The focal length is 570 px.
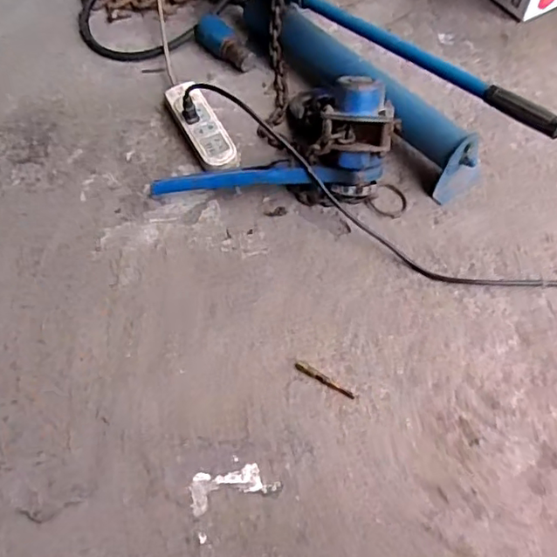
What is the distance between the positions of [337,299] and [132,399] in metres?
0.289

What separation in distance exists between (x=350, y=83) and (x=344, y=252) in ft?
0.728

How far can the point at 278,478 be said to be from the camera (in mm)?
637

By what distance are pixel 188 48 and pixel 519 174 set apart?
579 mm

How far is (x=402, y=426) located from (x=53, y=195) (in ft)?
1.909

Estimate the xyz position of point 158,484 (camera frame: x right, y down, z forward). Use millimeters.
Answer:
(-134, 231, 633)

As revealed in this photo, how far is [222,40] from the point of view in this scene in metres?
0.931

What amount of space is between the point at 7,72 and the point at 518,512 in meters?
0.984

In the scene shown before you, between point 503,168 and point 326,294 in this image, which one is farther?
point 503,168

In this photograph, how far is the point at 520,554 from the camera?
1.981 ft

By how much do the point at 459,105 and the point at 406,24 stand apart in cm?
20.9

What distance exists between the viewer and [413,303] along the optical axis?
0.749m

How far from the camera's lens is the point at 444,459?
0.650 metres

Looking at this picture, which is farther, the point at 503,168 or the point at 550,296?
the point at 503,168

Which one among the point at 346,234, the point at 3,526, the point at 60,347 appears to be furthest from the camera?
the point at 346,234

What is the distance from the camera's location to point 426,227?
81.3 cm

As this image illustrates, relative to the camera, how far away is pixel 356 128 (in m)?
0.726

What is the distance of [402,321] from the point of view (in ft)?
2.407

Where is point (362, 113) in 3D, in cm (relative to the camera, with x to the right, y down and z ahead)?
(10.6, -20.7, 71.4)

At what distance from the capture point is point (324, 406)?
680 mm

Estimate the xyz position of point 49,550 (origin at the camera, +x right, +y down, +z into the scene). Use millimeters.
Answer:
(-244, 290, 604)

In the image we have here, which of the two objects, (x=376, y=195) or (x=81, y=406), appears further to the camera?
(x=376, y=195)

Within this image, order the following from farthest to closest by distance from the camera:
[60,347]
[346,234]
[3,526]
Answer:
[346,234] > [60,347] > [3,526]
